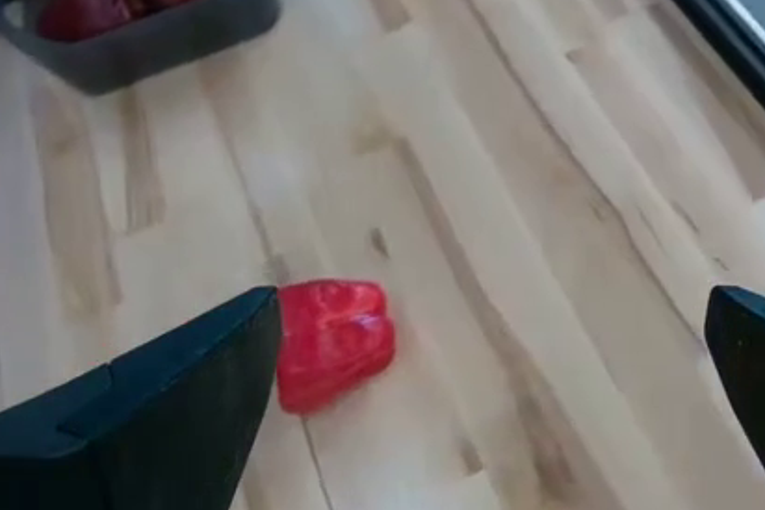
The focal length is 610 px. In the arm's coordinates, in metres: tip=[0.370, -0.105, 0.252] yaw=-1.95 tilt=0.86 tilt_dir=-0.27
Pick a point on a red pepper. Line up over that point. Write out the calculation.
Red pepper: at (337, 323)
Going straight down, the gripper lands at: (533, 474)
Offset right in the picture: about -0.100 m
Offset up in the picture: about 0.071 m
Picture right, in the arm's axes = (cos(yaw), sin(yaw)) = (cos(-1.95), sin(-1.95)) = (-0.370, -0.929)
Picture up, in the arm's axes = (-sin(yaw), cos(yaw)) = (0.929, -0.370)
Move = offset right * picture right + offset up * picture up = -0.100 * (-0.370, -0.929) + 0.071 * (0.929, -0.370) = (0.103, 0.067) m
Target = tip + move = (0.370, -0.105) + (0.103, 0.067) = (0.473, -0.038) m
Distance to move = sqrt(0.103^2 + 0.067^2) = 0.123 m
Already lined up (within 0.02 m)? 0.123 >= 0.02, so no
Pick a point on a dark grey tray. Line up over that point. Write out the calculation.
Dark grey tray: at (225, 17)
Going straight down, the gripper lands at: (533, 474)
Offset right in the picture: about -0.215 m
Offset up in the picture: about 0.324 m
Picture right, in the arm's axes = (cos(yaw), sin(yaw)) = (cos(-1.95), sin(-1.95)) = (-0.370, -0.929)
Picture up, in the arm's axes = (-sin(yaw), cos(yaw)) = (0.929, -0.370)
Move = offset right * picture right + offset up * picture up = -0.215 * (-0.370, -0.929) + 0.324 * (0.929, -0.370) = (0.381, 0.080) m
Target = tip + move = (0.370, -0.105) + (0.381, 0.080) = (0.751, -0.025) m
Distance to move = sqrt(0.381^2 + 0.080^2) = 0.389 m
Already lined up (within 0.02 m)? 0.389 >= 0.02, so no
